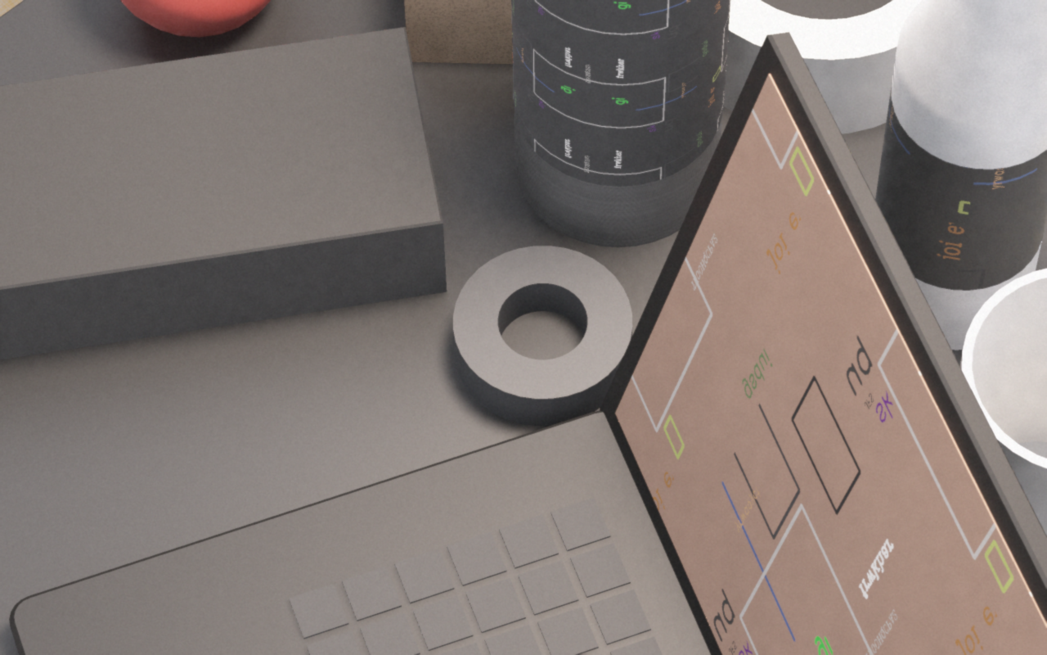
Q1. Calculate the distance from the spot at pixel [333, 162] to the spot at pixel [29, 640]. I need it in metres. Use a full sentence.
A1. Measured point to point, the spot at pixel [333, 162] and the spot at pixel [29, 640] are 0.20 m apart.

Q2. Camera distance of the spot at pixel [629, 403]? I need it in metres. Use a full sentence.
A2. The spot at pixel [629, 403] lies at roughly 1.18 m from the camera.

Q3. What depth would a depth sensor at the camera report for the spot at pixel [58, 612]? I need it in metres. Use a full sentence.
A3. The spot at pixel [58, 612] lies at roughly 1.16 m from the camera.

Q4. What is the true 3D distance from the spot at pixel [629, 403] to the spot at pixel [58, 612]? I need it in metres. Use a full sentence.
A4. The spot at pixel [629, 403] and the spot at pixel [58, 612] sit about 0.21 m from each other.

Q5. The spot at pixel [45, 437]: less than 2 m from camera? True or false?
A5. True.

